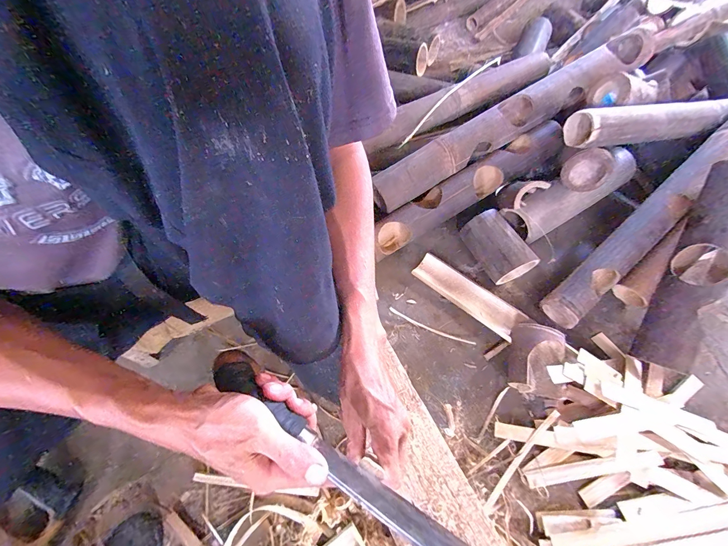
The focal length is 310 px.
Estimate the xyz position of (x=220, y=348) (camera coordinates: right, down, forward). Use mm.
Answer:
(-262, 138, 571)

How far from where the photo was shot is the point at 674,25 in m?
0.879

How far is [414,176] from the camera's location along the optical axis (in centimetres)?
60.8

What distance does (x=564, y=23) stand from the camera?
985 millimetres

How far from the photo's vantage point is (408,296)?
0.600 m

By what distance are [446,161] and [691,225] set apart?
44.3 cm

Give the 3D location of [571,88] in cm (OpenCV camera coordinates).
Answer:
(41.8, -37.1, 63.1)

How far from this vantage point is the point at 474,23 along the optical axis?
1.090 metres

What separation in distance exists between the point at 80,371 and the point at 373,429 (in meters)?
0.244

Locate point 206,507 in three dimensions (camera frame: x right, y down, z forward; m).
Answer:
(-0.226, 0.338, 0.451)

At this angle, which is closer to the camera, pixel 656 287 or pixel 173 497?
pixel 173 497

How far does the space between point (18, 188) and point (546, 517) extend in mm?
630

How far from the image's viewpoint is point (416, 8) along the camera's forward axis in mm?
1257

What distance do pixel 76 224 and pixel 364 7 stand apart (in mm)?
1562

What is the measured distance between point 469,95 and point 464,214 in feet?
0.945

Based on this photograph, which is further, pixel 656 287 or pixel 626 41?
pixel 626 41

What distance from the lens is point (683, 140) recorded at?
57.3 centimetres

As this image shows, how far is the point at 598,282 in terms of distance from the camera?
21.19 inches

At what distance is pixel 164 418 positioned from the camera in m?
0.229

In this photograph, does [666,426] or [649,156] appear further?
[649,156]

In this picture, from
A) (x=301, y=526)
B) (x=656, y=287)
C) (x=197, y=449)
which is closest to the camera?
(x=197, y=449)

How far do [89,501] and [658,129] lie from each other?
1094 millimetres

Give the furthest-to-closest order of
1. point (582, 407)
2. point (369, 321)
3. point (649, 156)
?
point (649, 156), point (582, 407), point (369, 321)
